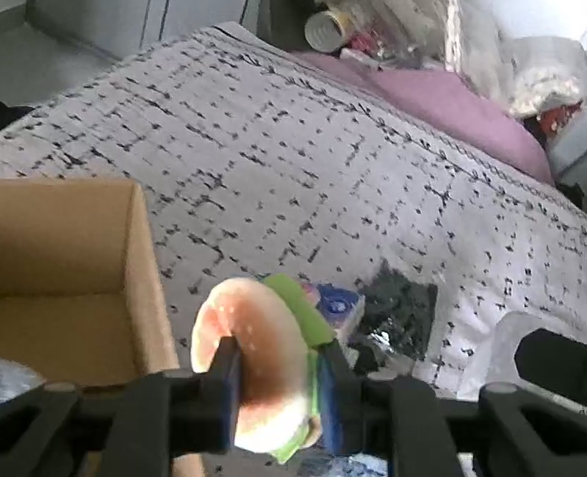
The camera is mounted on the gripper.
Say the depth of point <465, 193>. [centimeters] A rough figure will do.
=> That's 54 cm.
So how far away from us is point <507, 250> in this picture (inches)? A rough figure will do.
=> Depth: 20 in.
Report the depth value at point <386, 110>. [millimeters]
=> About 597 mm from the camera.
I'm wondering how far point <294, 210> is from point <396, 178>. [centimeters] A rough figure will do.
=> It comes to 12 cm.
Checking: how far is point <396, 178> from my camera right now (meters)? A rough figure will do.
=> Estimated at 0.52 m.
